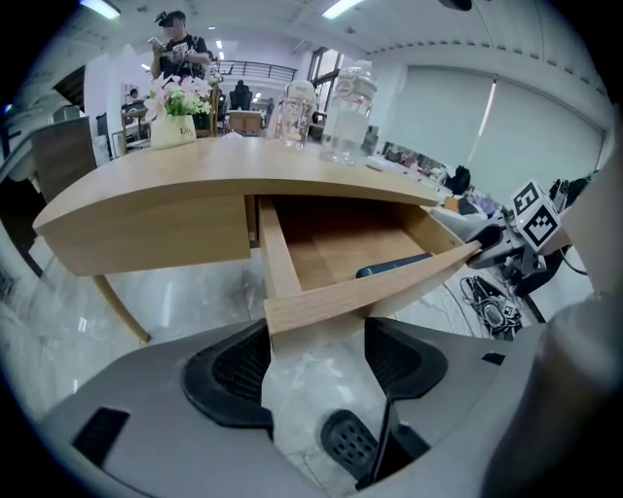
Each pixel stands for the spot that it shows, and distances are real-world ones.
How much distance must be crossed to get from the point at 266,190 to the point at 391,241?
0.249 metres

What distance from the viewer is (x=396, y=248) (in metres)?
0.264

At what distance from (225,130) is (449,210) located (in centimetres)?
356.2

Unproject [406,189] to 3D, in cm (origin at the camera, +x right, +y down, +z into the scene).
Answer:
(15.9, -10.5, 22.5)

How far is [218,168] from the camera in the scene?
0.123 metres

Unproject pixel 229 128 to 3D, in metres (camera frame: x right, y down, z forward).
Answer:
(-1.572, -2.188, 2.016)

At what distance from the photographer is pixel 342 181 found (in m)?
0.155

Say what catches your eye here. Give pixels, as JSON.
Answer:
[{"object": "flower vase", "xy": [175, 121]}]

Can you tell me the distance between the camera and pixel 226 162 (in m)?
0.142

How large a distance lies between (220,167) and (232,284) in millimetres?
498

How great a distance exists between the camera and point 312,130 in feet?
11.031

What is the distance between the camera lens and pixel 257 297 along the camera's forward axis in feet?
1.646

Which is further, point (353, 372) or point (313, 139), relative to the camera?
point (313, 139)

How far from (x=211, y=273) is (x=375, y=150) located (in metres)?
3.526

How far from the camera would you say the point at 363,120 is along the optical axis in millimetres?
200

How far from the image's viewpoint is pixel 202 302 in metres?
0.432

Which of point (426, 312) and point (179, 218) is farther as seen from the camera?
point (426, 312)

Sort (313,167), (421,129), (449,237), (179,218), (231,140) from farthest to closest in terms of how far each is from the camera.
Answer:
(421,129), (231,140), (449,237), (313,167), (179,218)
